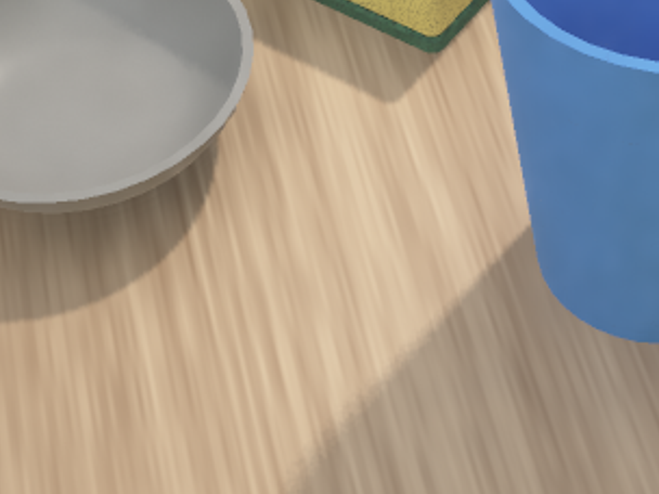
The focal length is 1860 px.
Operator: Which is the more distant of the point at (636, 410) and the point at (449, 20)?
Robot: The point at (449, 20)
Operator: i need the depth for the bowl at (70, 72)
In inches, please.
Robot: Approx. 20.8 inches
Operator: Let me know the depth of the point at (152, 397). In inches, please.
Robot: Approx. 18.2 inches
